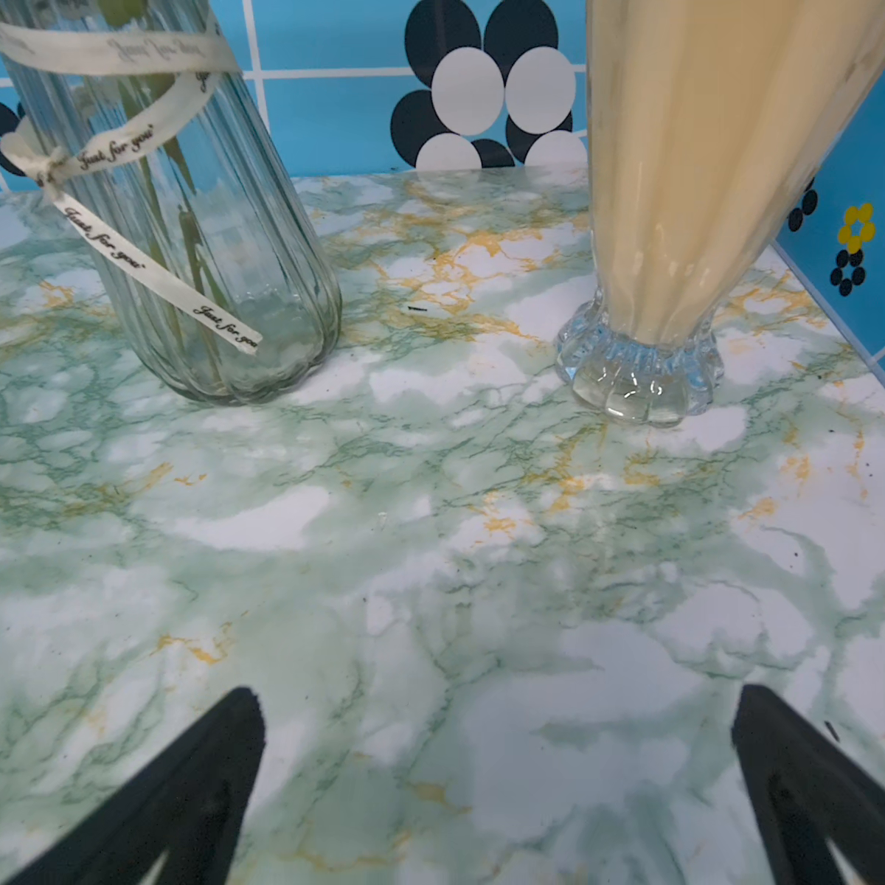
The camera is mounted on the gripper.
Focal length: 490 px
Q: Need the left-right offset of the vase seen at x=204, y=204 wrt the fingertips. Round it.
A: Left 11 centimeters.
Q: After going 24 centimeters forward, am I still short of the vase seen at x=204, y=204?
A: No.
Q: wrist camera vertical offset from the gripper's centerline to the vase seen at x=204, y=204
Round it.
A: Up 8 centimeters.
